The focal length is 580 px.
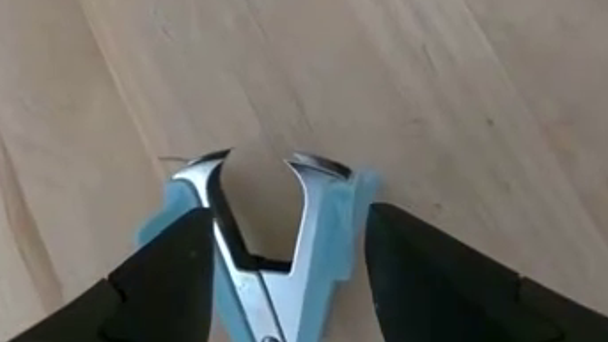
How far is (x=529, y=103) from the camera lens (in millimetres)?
136

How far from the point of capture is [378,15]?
143 millimetres

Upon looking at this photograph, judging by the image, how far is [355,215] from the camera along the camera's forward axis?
128mm

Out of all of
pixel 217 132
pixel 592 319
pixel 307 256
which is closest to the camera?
pixel 592 319

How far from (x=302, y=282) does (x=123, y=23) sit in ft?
0.302

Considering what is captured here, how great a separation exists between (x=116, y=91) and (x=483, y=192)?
104mm

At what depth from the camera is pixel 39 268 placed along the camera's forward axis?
17.6cm

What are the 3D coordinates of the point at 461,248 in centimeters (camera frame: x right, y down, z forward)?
(2.3, 1.1, 8.9)

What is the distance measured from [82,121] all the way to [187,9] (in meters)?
0.048

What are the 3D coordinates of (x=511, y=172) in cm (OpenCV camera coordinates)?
(4.7, 0.0, 13.8)

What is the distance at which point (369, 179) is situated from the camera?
0.472ft

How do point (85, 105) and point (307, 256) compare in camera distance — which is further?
point (85, 105)

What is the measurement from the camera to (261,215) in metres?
0.154

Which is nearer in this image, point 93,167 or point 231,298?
point 231,298

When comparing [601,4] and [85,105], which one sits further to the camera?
[85,105]

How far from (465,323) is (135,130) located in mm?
117

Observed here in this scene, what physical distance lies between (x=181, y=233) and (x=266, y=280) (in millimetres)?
48

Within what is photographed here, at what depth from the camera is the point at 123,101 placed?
165 mm

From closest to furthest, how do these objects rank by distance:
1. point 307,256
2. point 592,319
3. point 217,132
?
point 592,319 < point 307,256 < point 217,132

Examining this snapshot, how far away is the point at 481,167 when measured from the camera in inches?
5.49

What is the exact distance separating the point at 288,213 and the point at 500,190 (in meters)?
0.051

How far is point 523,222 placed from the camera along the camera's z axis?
0.138m

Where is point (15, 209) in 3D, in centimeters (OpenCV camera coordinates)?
(-9.4, 1.3, 17.7)
